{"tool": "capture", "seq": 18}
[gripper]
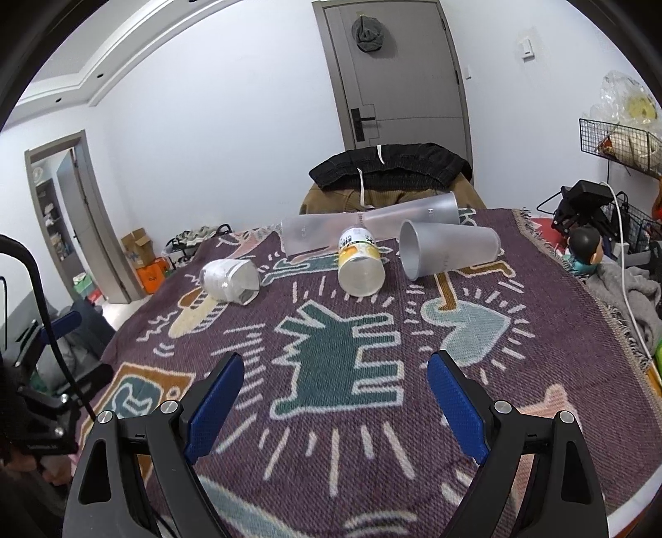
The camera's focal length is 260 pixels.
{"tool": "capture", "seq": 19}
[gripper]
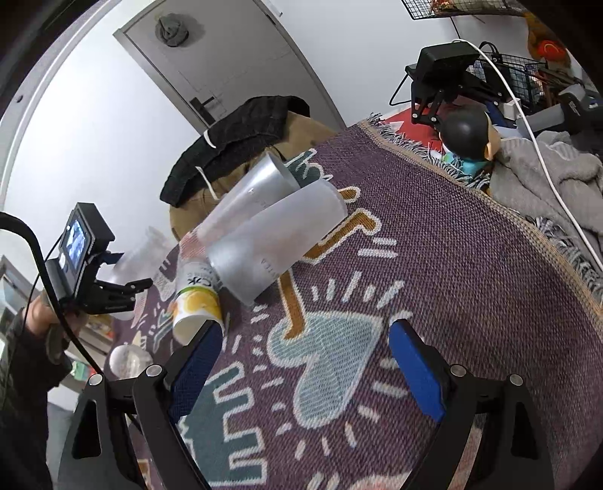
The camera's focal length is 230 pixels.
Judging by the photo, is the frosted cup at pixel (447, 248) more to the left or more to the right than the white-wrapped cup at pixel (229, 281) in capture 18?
right
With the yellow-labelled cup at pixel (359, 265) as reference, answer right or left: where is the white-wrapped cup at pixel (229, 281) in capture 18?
left
